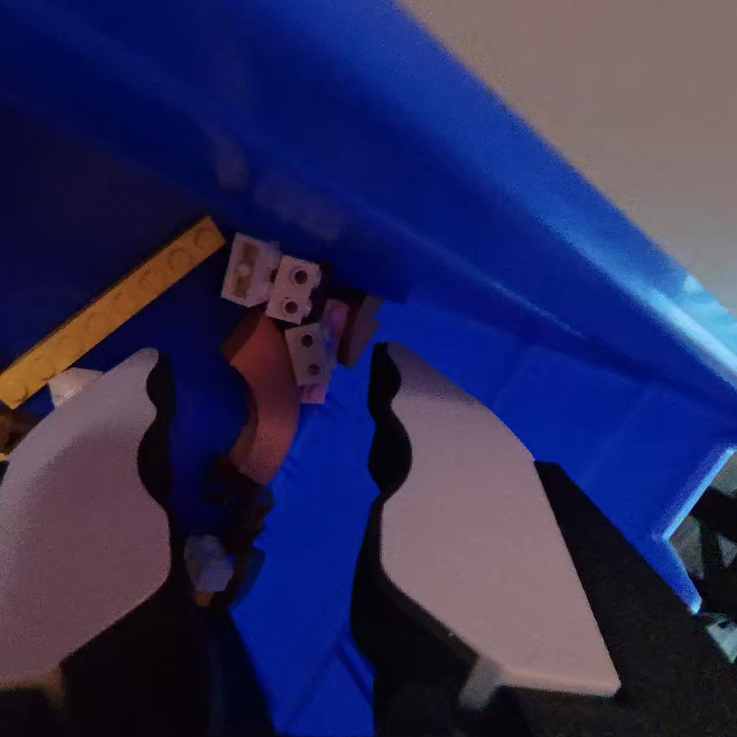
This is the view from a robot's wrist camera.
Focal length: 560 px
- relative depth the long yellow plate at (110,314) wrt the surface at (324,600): -3.2 centimeters
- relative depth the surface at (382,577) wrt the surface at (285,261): -6.7 centimeters
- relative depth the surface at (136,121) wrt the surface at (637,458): -3.3 centimeters
